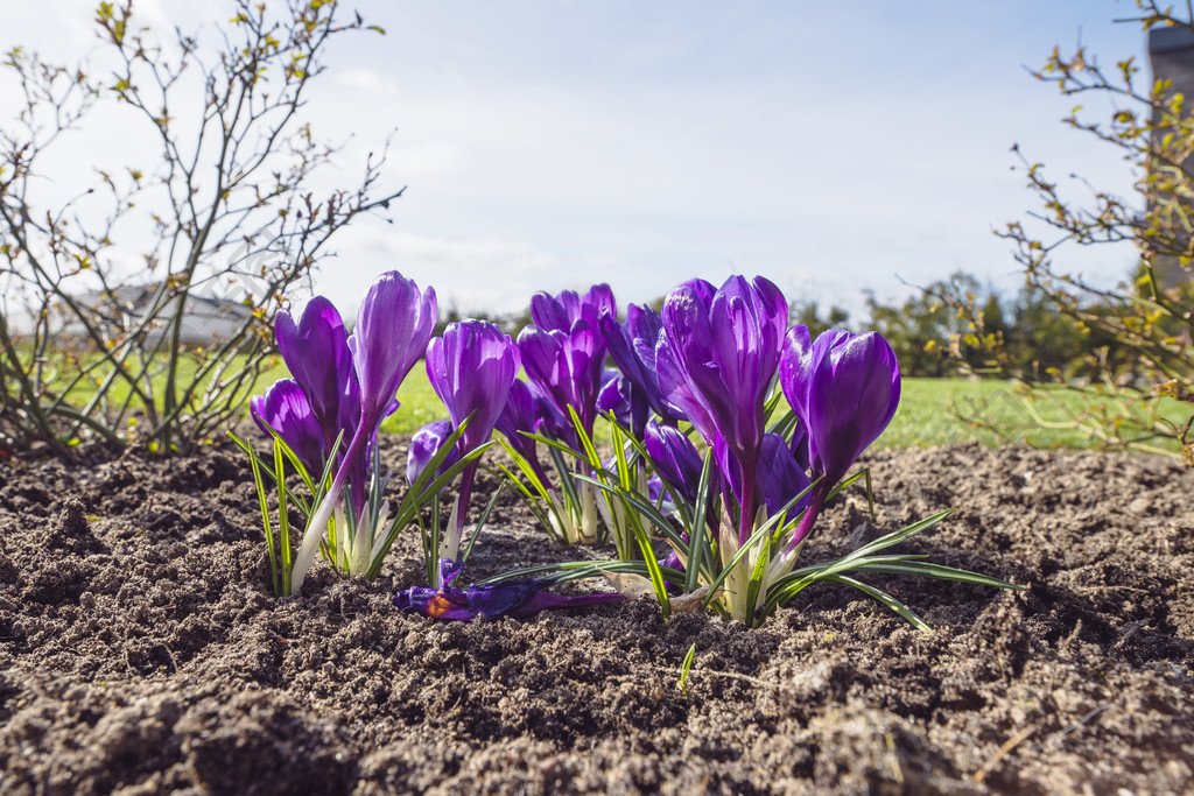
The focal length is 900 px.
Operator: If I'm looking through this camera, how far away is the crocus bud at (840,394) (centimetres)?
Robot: 30 centimetres
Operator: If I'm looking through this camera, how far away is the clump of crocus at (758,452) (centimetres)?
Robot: 33 centimetres
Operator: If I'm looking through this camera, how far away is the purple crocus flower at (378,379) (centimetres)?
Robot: 35 centimetres
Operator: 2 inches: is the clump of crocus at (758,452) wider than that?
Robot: Yes
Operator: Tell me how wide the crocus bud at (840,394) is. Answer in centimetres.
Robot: 4 centimetres
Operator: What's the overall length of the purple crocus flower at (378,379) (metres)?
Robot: 0.13 metres
